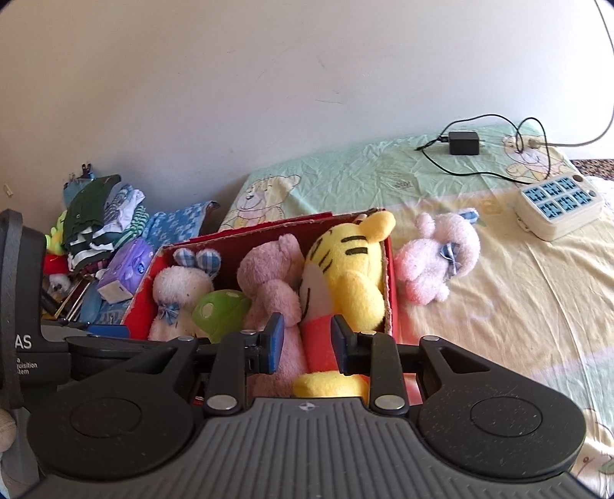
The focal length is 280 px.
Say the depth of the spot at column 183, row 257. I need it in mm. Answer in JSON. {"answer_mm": 345}
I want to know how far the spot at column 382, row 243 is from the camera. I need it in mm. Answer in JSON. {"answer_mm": 233}
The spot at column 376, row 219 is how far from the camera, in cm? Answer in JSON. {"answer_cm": 22.7}
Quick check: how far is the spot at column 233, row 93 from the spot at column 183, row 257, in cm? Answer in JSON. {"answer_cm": 46.5}
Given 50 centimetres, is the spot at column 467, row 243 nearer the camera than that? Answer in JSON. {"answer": true}
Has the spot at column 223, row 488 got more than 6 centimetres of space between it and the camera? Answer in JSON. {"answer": false}
